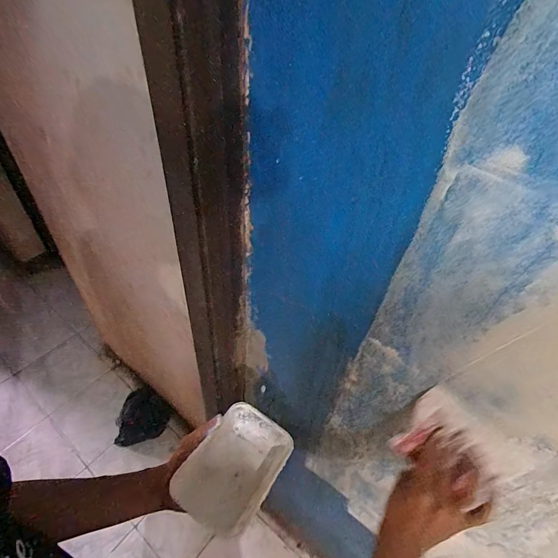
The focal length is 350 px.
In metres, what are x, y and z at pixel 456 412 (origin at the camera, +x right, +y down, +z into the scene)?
(0.210, 0.158, 0.418)

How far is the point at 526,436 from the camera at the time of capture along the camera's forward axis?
0.378 metres

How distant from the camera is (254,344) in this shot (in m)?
0.669

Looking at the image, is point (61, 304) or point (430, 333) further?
point (61, 304)

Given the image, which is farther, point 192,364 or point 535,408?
point 192,364

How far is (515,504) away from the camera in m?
0.443

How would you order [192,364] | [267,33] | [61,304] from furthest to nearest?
1. [61,304]
2. [192,364]
3. [267,33]

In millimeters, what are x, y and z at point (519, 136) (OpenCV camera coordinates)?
(168, -99, 246)

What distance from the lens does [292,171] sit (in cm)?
43.6

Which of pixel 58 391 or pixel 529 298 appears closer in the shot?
pixel 529 298

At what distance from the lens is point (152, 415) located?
1.525 meters

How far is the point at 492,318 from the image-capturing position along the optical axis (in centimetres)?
33.2

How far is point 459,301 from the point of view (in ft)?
1.132

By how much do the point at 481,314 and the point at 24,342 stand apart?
2.072 meters

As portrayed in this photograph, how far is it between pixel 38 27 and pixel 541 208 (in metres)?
0.649

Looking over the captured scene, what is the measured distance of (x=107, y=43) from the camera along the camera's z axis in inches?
17.74

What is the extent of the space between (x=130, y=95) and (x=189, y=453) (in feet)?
1.759

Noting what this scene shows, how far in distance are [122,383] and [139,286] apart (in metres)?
0.837

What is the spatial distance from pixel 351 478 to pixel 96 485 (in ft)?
1.527

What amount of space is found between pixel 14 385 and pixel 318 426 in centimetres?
164.4

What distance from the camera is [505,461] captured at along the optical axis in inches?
16.01

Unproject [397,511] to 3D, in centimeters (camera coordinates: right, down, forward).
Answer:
(13.8, 27.0, 41.1)

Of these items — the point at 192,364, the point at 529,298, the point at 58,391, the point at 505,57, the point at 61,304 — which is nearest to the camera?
the point at 505,57
